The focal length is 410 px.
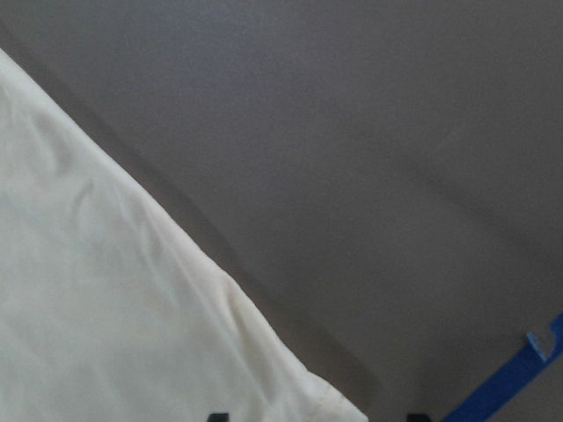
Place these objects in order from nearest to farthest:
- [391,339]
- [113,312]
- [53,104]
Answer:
[391,339], [113,312], [53,104]

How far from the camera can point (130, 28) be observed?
20.3 cm

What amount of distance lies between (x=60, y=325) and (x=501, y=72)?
223mm

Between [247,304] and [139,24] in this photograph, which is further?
[139,24]

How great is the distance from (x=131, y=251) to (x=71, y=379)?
0.206 ft

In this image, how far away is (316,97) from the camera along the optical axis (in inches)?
7.12

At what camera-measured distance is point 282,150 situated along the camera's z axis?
0.18 m

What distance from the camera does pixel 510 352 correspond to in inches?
6.01

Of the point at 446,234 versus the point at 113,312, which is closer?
the point at 446,234

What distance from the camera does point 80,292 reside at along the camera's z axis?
0.19 metres

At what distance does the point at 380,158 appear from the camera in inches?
6.76

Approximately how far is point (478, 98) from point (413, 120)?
2.7 cm

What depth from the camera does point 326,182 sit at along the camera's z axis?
175 millimetres

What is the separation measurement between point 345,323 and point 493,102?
0.11 m

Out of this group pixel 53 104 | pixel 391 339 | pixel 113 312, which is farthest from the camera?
pixel 53 104

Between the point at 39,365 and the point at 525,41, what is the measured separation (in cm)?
25.6

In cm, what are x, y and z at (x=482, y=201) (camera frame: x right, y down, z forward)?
(8.0, -0.3, 16.2)

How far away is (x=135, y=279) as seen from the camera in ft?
0.60

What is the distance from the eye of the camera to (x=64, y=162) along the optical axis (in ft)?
0.65

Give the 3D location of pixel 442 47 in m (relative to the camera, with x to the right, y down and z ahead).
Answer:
(0.068, -0.069, 0.174)

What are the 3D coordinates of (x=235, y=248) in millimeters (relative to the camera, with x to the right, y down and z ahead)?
(-21, 17, 178)

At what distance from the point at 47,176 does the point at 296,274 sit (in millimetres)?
132

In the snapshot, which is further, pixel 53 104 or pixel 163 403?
pixel 53 104
